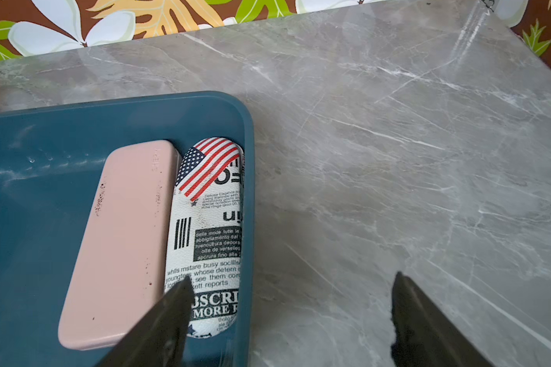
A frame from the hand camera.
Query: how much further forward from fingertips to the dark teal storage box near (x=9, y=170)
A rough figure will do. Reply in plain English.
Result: The fingertips would draw even with the dark teal storage box after a forward move of 188 millimetres.
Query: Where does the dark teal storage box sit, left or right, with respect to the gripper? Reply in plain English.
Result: The dark teal storage box lies to the gripper's left.
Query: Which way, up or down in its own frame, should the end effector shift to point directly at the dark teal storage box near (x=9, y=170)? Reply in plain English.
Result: For pointing at the dark teal storage box near (x=9, y=170), the required vertical shift in gripper coordinates is down.
